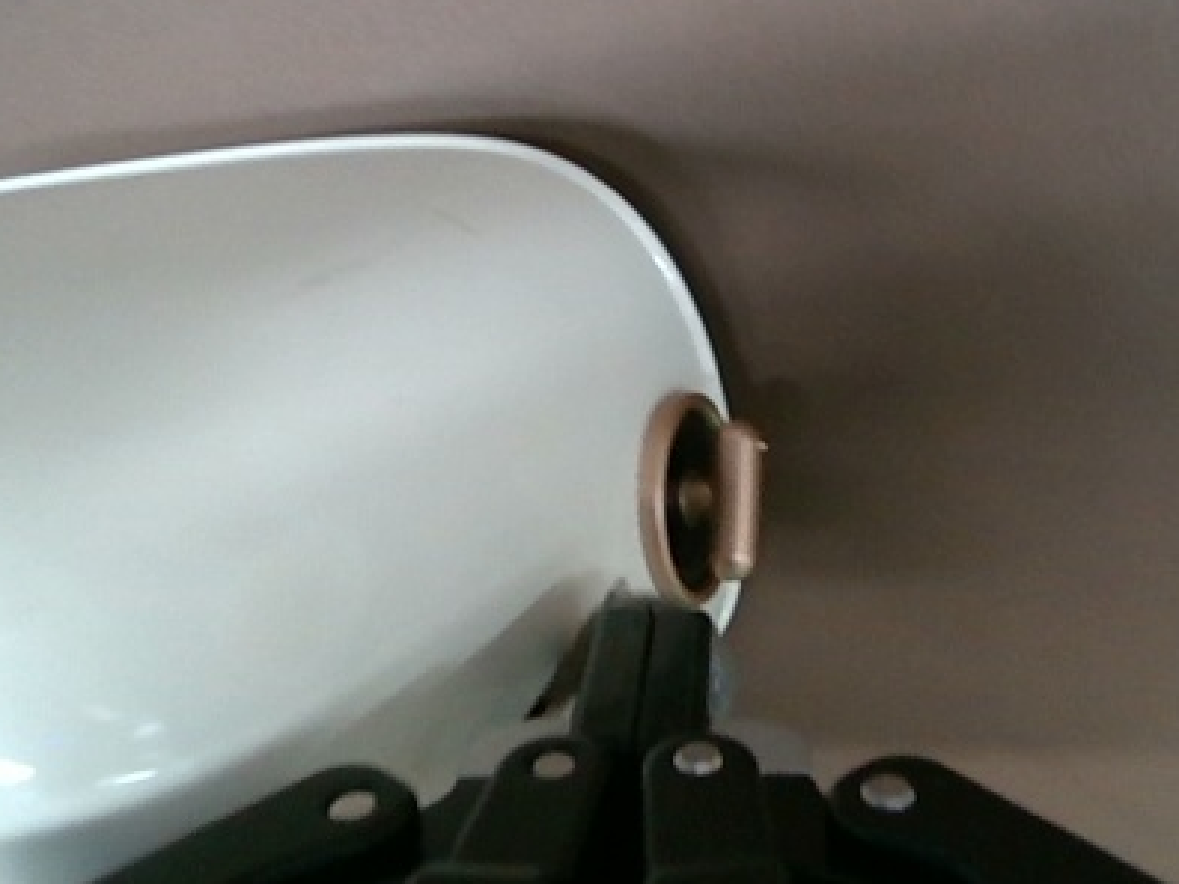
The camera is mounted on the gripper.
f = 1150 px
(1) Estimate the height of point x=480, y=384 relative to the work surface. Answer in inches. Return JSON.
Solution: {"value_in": 3.1}
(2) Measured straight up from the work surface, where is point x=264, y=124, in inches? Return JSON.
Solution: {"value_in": 0.0}
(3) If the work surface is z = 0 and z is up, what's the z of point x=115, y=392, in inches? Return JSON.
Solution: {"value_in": 4.6}
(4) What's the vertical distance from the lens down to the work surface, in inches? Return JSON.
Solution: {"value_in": 8.5}
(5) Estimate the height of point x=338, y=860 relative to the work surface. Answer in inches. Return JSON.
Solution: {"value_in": 6.1}
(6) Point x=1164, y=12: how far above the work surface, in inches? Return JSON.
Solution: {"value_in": 0.0}
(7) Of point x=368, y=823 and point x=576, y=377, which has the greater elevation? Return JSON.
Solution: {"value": "point x=368, y=823"}
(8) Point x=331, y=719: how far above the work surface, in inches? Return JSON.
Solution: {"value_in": 5.1}
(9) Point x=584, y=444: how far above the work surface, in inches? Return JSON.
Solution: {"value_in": 2.6}
